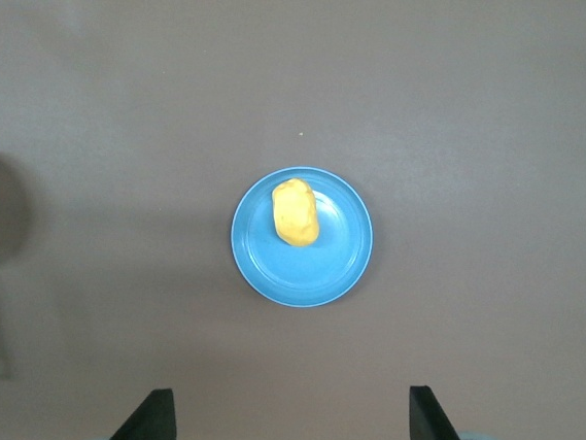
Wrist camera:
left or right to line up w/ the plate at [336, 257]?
right
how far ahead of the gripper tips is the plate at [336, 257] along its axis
0.408m
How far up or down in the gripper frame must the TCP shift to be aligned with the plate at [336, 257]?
up 0.001m
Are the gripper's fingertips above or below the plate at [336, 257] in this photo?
below
